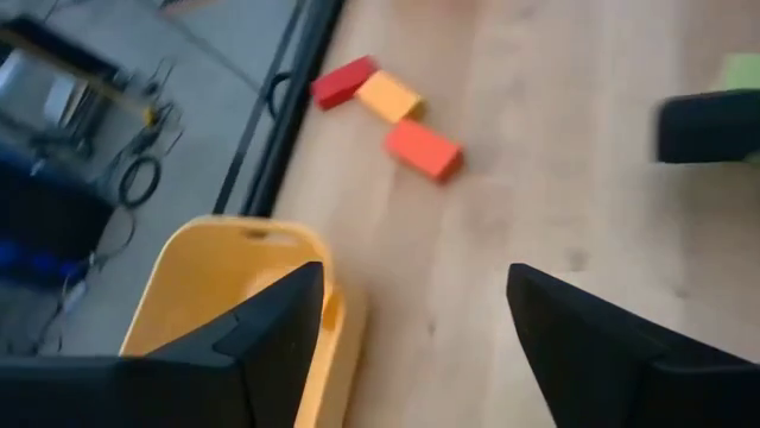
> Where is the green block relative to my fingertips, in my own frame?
7.7 inches right, 2.5 inches up, 5.5 inches forward.
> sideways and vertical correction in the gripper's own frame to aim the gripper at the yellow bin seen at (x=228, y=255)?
5.0 inches left, 2.8 inches down.
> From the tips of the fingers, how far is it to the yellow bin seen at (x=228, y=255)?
8.7 inches.
